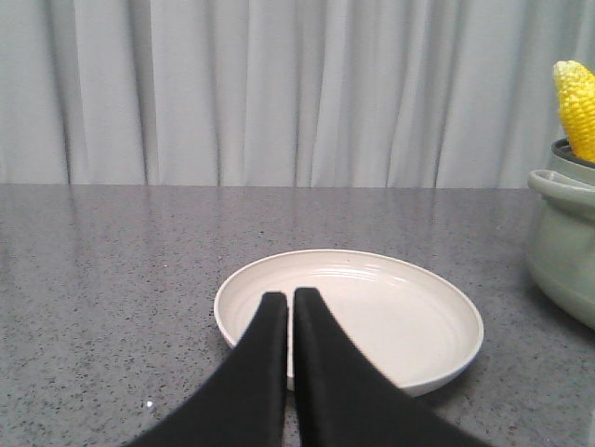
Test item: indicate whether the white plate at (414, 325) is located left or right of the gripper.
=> Right
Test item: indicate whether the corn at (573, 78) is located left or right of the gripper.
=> Right
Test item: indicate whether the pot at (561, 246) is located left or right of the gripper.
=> Right
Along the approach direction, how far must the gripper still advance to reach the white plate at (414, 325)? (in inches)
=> 7.9in
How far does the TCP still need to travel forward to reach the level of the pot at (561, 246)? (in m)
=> 0.226m
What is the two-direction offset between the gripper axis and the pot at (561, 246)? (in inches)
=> 8.7in right / 3.7in down
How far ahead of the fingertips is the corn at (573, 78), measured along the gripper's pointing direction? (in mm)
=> 272mm
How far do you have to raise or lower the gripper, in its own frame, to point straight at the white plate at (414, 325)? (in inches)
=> 5.9in down
